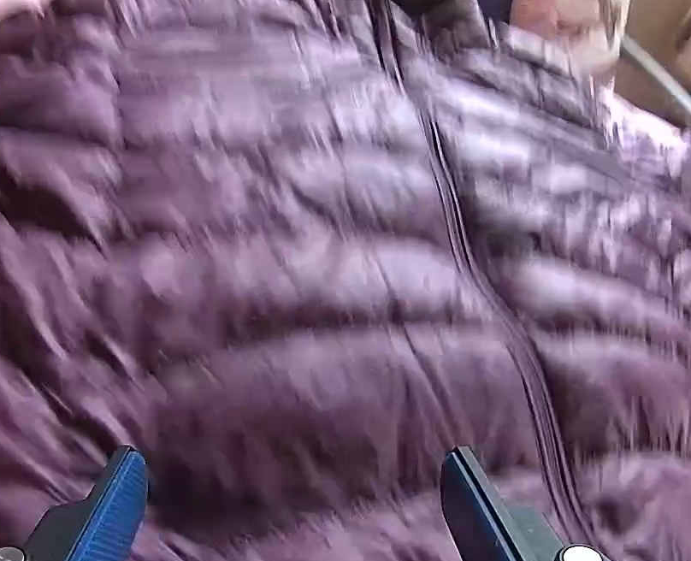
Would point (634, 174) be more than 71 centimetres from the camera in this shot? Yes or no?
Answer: No.
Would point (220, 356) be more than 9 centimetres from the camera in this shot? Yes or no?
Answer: Yes.
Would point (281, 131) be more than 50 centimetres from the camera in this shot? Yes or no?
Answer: No.
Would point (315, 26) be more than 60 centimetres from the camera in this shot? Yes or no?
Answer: No.
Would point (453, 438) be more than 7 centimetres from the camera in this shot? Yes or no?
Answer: Yes.
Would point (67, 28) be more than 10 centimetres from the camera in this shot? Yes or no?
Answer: Yes.
